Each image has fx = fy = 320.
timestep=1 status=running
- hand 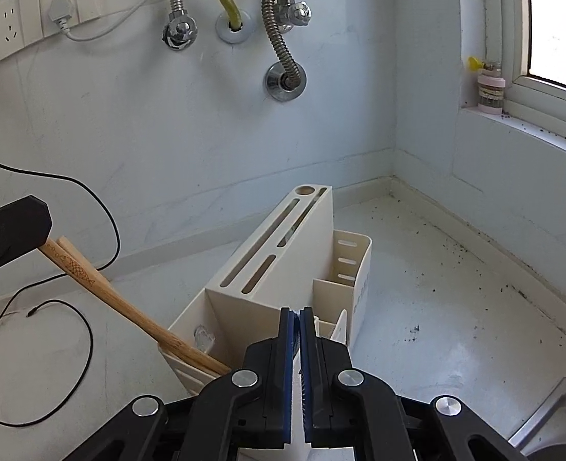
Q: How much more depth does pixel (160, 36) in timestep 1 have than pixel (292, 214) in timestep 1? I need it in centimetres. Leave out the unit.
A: 7.9
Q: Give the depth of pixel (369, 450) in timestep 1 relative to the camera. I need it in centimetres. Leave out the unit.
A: 5.3
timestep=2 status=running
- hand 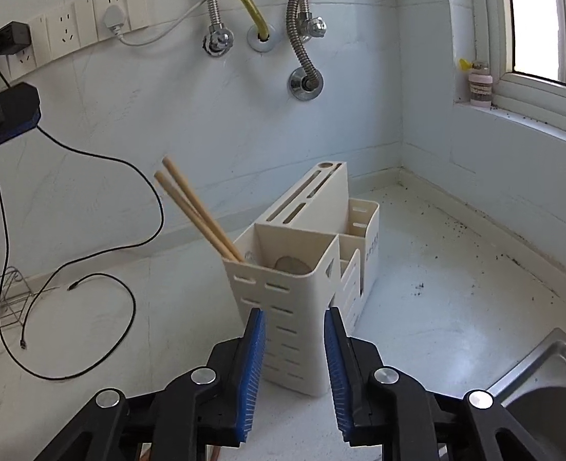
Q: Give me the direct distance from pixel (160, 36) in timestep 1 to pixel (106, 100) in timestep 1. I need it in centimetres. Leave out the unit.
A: 11.3
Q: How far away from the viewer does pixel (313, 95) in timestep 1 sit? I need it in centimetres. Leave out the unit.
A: 47.4
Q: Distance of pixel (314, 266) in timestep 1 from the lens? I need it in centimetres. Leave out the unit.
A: 28.3
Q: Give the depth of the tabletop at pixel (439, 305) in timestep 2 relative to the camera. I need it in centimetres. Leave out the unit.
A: 37.4
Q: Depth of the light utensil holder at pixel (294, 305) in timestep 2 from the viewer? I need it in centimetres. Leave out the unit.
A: 22.4
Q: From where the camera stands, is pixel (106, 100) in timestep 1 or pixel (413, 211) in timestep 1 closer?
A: pixel (106, 100) in timestep 1
